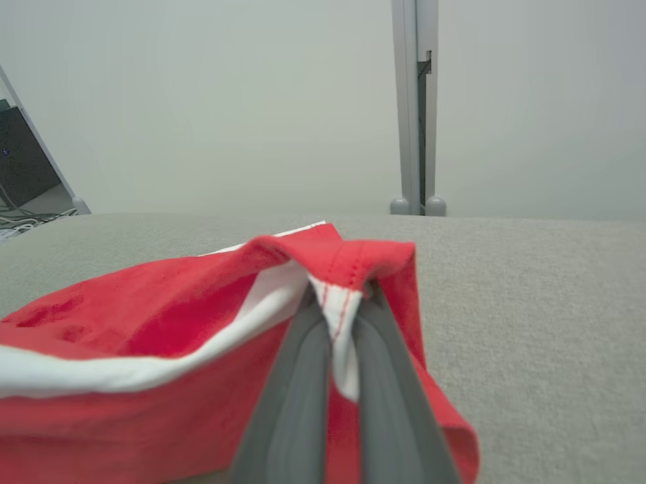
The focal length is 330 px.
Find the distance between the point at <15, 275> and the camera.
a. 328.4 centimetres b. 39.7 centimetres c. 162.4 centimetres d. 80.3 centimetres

b

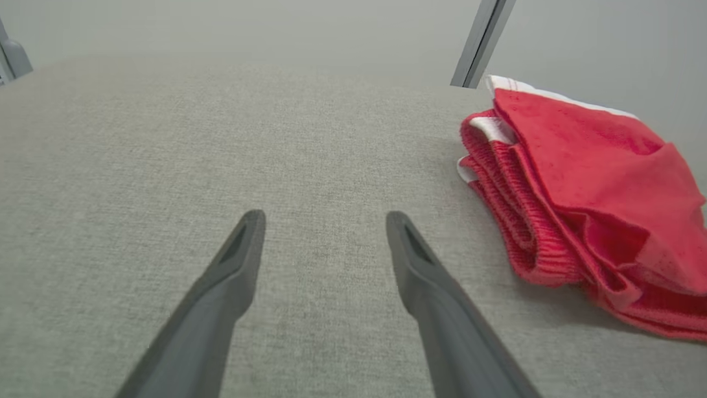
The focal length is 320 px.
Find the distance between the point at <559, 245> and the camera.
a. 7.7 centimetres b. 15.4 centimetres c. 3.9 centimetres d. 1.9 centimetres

b

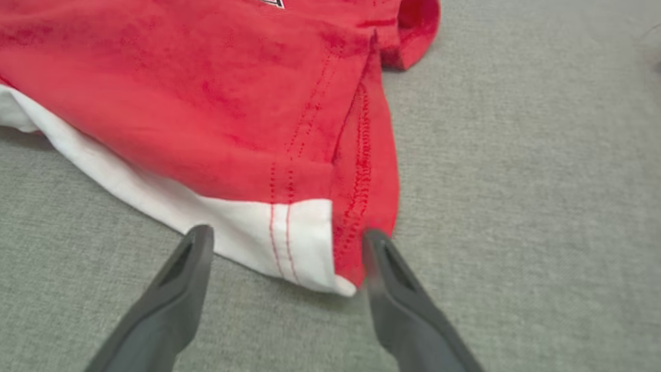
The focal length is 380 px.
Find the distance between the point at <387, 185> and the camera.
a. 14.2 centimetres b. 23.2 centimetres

a

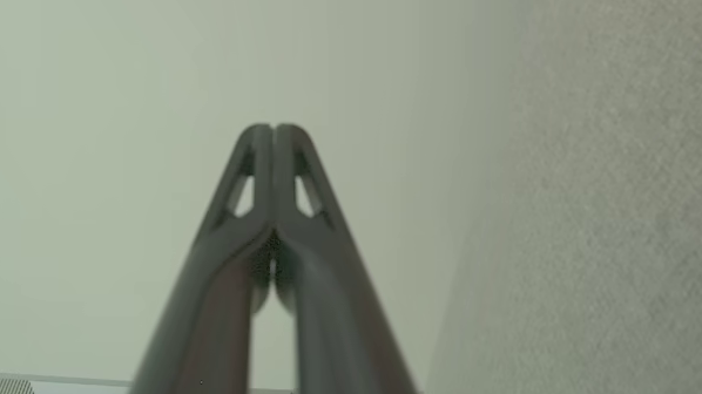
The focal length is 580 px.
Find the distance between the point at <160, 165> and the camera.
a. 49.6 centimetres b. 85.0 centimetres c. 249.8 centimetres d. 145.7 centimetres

b

